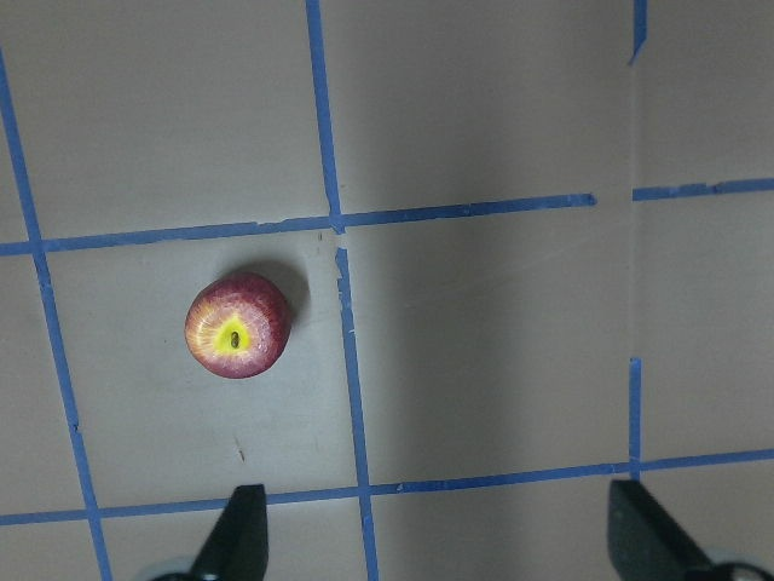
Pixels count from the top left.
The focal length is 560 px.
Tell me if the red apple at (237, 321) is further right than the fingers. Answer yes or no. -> No
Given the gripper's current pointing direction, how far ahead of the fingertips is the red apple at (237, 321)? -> 23.6 centimeters
